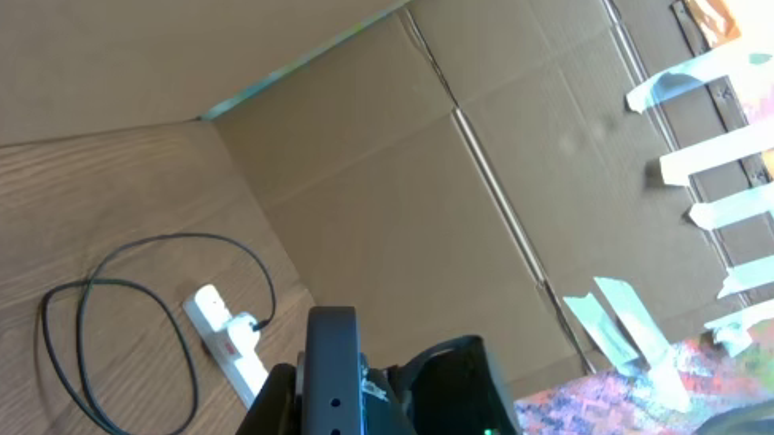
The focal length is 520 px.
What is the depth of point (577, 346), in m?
1.015
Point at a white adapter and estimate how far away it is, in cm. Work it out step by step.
Pixel: (228, 332)
Edges: (213, 354), (253, 328)
Size in the image = √((253 - 213)² + (354 - 328)²) = 48 px
True size ≈ 6.4 cm
Distance from the camera = focal length · true size / size in the image = 520 · 6.4 / 48 = 69.3 cm
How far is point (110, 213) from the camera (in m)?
0.652
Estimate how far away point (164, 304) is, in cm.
66.6
